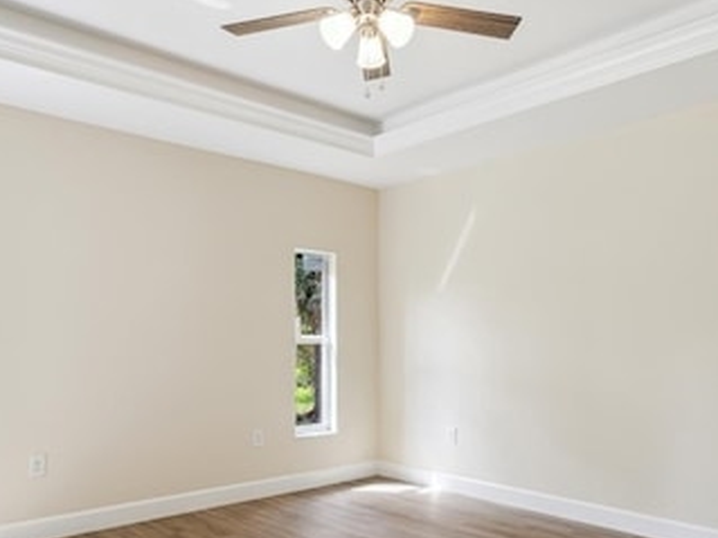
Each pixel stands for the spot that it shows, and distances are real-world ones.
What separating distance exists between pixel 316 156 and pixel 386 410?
2.34 m

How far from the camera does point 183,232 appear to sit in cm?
474

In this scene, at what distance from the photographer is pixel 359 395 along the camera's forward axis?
5.66m

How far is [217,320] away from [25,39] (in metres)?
2.19

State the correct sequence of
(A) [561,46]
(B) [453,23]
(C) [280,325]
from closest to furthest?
(B) [453,23] < (A) [561,46] < (C) [280,325]

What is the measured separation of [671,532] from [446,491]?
1.83 meters

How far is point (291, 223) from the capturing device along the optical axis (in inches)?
211

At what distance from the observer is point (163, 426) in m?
4.48

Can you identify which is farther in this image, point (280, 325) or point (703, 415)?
point (280, 325)

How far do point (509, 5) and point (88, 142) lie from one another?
9.04 ft

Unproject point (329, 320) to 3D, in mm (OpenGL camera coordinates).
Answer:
(-249, -482, -5628)

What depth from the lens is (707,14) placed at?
3.14m

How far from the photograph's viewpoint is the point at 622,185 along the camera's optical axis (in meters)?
4.19

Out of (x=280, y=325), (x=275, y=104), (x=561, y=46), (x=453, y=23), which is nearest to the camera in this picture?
(x=453, y=23)

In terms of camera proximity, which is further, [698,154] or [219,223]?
[219,223]

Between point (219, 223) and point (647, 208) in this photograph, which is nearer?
point (647, 208)

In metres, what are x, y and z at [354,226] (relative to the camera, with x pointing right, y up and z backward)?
(-0.03, 0.35, -5.81)

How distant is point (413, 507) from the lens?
15.0 feet

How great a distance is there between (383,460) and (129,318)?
2.62m

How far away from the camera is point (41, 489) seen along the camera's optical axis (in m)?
3.91

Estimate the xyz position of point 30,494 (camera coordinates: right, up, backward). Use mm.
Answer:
(-2013, -1396, -3860)

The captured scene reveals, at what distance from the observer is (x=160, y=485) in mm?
4412

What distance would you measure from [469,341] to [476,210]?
104 centimetres
